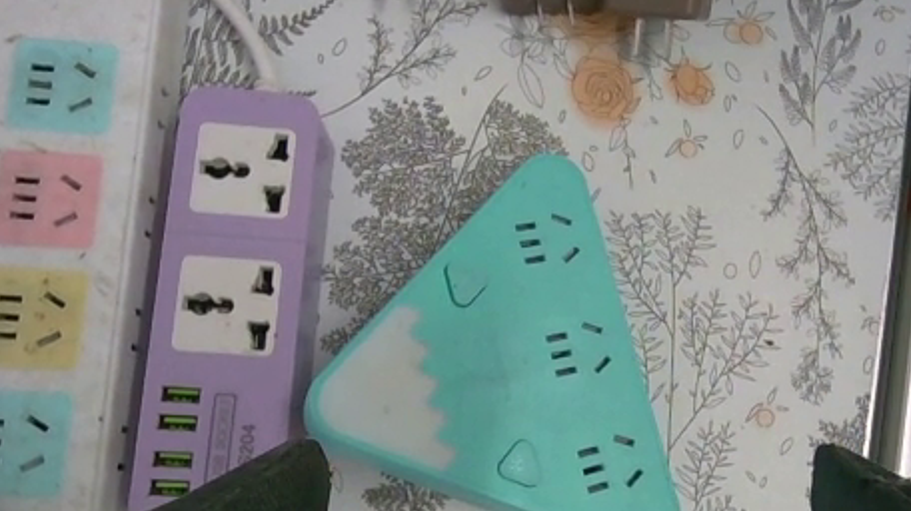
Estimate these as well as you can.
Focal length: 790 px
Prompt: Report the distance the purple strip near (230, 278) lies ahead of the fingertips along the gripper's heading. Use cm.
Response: 11.3 cm

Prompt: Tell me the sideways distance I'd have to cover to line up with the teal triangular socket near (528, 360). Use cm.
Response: 1.3 cm left

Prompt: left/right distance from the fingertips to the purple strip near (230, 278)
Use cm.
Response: 11.7 cm left

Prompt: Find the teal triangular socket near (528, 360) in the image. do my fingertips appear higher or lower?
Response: lower

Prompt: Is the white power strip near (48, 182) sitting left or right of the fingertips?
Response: left

